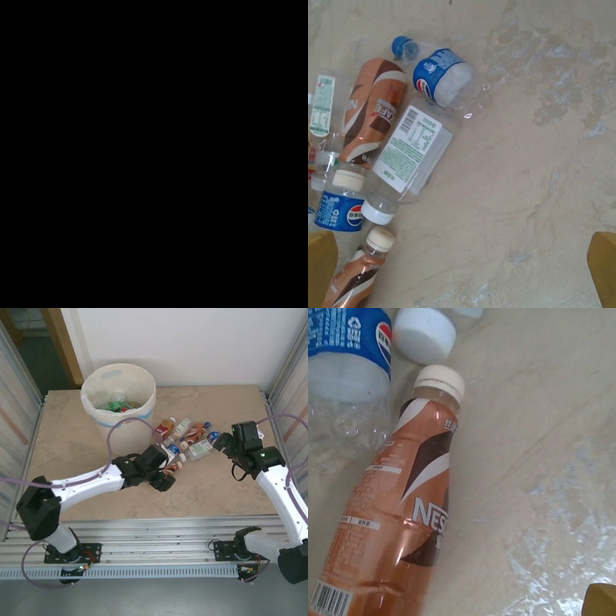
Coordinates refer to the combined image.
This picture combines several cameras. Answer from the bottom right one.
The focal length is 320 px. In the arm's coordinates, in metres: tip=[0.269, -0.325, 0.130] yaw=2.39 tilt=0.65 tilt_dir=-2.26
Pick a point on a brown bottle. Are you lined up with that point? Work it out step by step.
Brown bottle: pixel (395, 527)
Going straight down, the gripper lands at: (447, 571)
Offset right in the image ≈ -0.023 m
Offset up in the image ≈ 0.025 m
Image right, in the arm's axes = (cos(yaw), sin(yaw)) = (cos(2.39), sin(2.39)) = (-0.731, 0.683)
Image up, in the arm's axes = (-sin(yaw), cos(yaw)) = (-0.683, -0.731)
Move = offset right × image right + offset up × image up = -0.023 × (-0.731, 0.683) + 0.025 × (-0.683, -0.731) = (0.000, -0.034) m
New position = tip + move = (0.269, -0.325) + (0.000, -0.034) = (0.269, -0.359) m
Distance to move = √(0.000² + (-0.034)²) = 0.034 m
Lined up (within 0.02 m)? 0.034 ≥ 0.02, so no
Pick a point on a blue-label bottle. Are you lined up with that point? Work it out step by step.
Blue-label bottle: pixel (342, 365)
Going straight down, the gripper lands at: (447, 571)
Offset right in the image ≈ -0.055 m
Offset up in the image ≈ 0.112 m
Image right, in the arm's axes = (cos(yaw), sin(yaw)) = (cos(2.39), sin(2.39)) = (-0.731, 0.683)
Image up, in the arm's axes = (-sin(yaw), cos(yaw)) = (-0.683, -0.731)
Move = offset right × image right + offset up × image up = -0.055 × (-0.731, 0.683) + 0.112 × (-0.683, -0.731) = (-0.036, -0.119) m
New position = tip + move = (0.269, -0.325) + (-0.036, -0.119) = (0.233, -0.444) m
Distance to move = √((-0.036)² + (-0.119)²) = 0.124 m
Lined up (within 0.02 m)? 0.124 ≥ 0.02, so no
